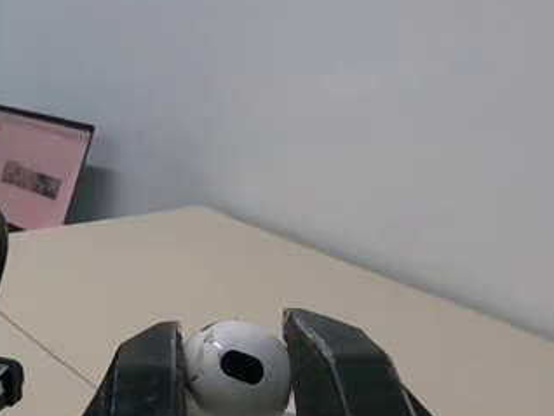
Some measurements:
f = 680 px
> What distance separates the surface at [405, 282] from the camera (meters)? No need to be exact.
Roughly 0.82 m
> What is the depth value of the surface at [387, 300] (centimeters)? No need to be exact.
Roughly 73 cm
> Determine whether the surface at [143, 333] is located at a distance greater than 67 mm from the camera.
Yep
